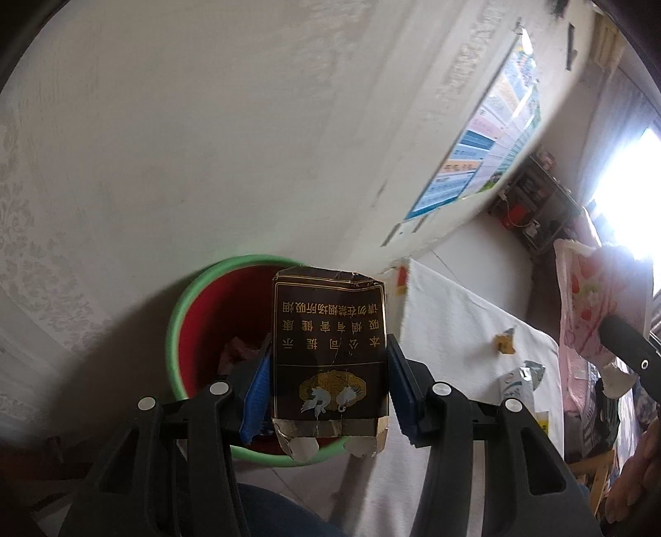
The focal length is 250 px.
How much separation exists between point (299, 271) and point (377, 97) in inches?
8.99

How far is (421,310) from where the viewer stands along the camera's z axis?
0.376m

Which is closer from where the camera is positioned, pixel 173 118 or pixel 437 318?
pixel 173 118

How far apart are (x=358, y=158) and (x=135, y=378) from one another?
490 mm

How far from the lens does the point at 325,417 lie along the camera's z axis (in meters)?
0.093

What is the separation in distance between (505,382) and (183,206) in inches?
19.83

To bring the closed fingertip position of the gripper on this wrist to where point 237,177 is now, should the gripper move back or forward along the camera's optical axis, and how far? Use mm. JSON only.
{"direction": "forward", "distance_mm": 72}

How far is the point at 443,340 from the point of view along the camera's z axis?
35.7 centimetres

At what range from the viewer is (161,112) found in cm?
10.9

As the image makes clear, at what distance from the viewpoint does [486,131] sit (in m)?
0.492

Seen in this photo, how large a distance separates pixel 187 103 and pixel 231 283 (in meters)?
0.217

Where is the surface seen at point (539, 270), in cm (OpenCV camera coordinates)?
(171.6, -6.1, 157.0)

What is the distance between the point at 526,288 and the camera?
4.834 feet

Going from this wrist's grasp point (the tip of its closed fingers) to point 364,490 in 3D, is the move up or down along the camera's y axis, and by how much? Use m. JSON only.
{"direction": "down", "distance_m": 0.192}

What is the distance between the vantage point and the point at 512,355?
0.393 metres

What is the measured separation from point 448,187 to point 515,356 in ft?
1.605

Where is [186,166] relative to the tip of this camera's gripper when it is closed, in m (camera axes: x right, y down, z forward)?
(-0.109, -0.120, 0.027)

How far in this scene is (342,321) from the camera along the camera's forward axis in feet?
0.341

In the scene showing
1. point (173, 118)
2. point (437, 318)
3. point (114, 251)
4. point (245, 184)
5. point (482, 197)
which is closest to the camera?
point (173, 118)

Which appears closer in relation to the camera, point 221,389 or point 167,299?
point 221,389

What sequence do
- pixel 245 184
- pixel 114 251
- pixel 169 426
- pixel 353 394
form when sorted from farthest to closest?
pixel 245 184 → pixel 114 251 → pixel 353 394 → pixel 169 426

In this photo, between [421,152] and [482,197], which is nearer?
[421,152]

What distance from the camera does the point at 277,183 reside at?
24.3 centimetres

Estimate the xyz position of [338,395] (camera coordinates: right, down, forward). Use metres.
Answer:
(0.003, 0.047, 0.095)

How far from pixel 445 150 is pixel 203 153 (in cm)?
46.0

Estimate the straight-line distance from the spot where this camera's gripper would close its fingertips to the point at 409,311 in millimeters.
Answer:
261

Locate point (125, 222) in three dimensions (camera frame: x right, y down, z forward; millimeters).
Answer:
(-161, -44, 149)
